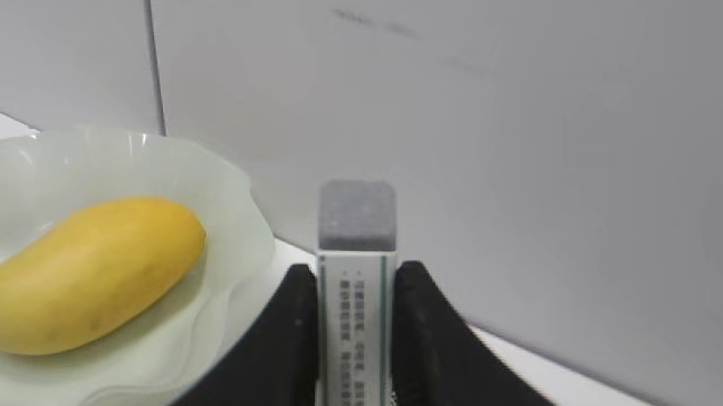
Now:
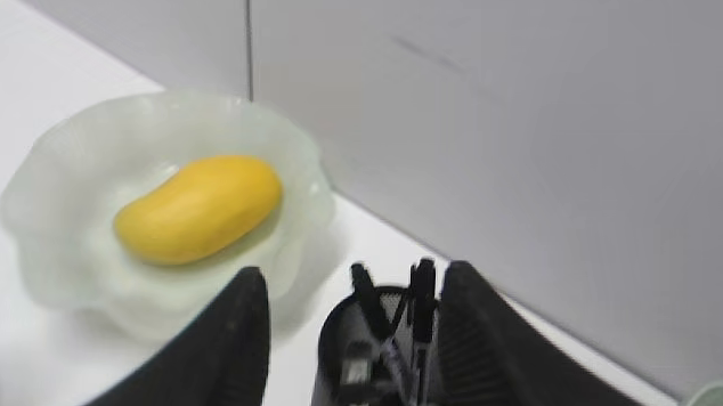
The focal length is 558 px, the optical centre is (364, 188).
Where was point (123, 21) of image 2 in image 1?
out of view
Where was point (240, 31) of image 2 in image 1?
[137, 45]
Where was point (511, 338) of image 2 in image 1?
on the gripper
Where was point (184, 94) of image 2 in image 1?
[72, 135]
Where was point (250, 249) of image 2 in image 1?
[165, 321]
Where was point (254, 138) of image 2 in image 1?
[166, 179]
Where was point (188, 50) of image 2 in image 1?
[78, 85]
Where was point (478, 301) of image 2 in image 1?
on the gripper
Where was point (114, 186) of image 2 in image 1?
out of view
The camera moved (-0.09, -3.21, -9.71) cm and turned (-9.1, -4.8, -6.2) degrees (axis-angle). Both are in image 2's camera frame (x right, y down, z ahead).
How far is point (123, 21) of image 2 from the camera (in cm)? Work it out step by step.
In image 1: out of view, so can't triangulate
Estimated depth ≈ 50.5 cm
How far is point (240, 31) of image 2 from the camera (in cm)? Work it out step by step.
In image 1: (137, 45)
Lens distortion: small
Corrected for the turn = (137, 45) rotated by (9.1, 4.8, 6.2) degrees = (200, -71)
Parallax in y = -71 - 31 = -102 px
Pixels from centre = -71 - 188 = -259 px
Depth = (focal length × move down - pixels from centre × move ahead) / parallax = (558 × (-3.21) - (-259) × (-9.71)) / (-102) = (-1791.18 - 2514.89) / (-102) = -4306.07 / (-102) = 42.2 cm
